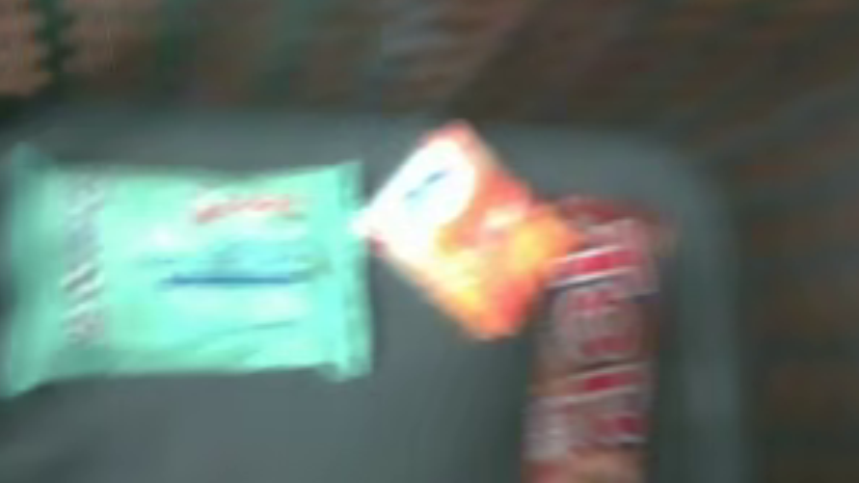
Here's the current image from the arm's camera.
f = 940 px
Q1. Give me the width of the small orange packet at <455, 221>, please. Answer in cm.
A1. 8

Q2. how far away is the snack packet at <597, 339> from the camera in this shot
Answer in cm.
A2. 39

Q3. What distance separates the small orange packet at <455, 221> from the camera? Answer in cm.
A3. 37

